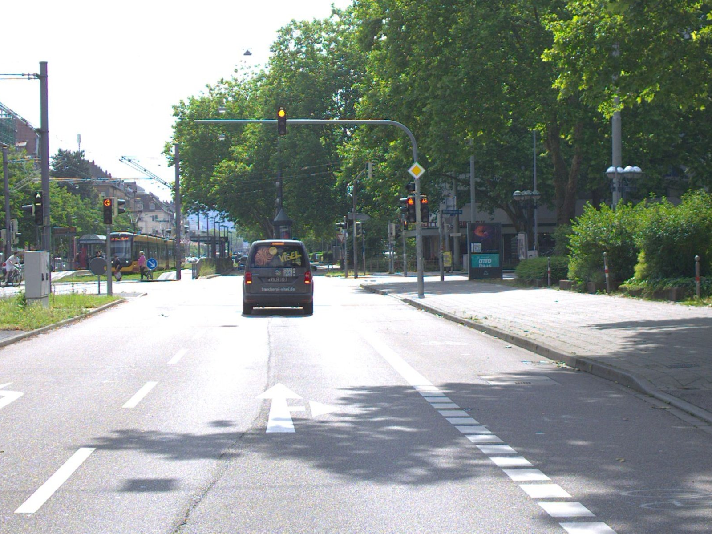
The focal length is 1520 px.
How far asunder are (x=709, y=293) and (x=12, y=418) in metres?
23.3

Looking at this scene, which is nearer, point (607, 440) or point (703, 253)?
point (607, 440)

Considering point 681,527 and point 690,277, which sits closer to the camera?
point 681,527

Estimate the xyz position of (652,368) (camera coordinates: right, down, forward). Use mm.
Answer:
(3587, 1221, 18500)

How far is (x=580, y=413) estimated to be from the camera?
14.5m

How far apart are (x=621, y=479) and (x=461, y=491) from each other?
3.97 feet

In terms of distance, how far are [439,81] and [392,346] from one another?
4012 centimetres

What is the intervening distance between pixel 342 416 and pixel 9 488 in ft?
16.3

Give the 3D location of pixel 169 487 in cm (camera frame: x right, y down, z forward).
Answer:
(-119, 140, 970)

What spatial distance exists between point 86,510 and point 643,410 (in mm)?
7563

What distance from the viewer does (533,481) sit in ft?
32.7

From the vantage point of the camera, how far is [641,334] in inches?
960

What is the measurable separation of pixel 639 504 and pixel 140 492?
308 cm

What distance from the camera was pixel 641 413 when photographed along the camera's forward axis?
575 inches

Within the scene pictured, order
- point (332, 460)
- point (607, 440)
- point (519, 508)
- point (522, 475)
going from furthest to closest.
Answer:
point (607, 440) > point (332, 460) > point (522, 475) > point (519, 508)

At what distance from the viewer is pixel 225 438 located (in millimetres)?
12360

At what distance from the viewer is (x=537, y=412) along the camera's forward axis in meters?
14.6

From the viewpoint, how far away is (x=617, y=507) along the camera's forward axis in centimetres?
899

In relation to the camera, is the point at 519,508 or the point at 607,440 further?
the point at 607,440

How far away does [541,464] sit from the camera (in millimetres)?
10845

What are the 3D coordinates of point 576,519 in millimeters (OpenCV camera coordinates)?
(1238, 1407, 8556)

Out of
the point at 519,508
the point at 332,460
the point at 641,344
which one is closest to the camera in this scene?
the point at 519,508

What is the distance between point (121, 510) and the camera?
8961mm
